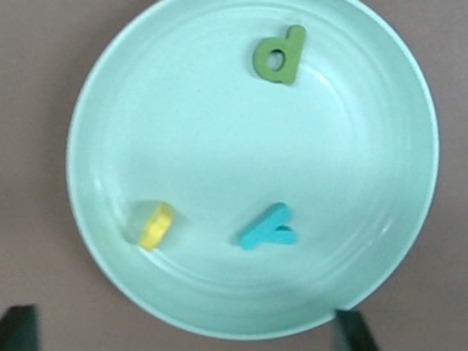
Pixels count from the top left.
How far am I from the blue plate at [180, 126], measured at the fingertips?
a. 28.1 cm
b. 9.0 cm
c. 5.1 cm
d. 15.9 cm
d

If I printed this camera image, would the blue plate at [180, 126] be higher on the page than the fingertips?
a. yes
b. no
a

